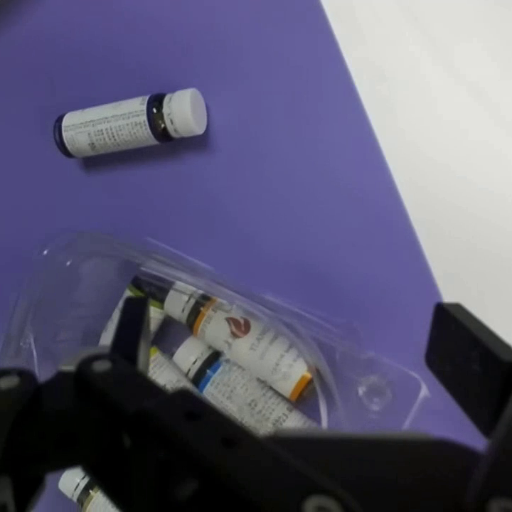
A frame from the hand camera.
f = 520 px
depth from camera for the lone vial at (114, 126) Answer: 25.4 centimeters
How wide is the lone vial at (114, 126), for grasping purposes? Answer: 2.4 centimeters
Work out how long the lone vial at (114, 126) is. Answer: 8.0 centimeters
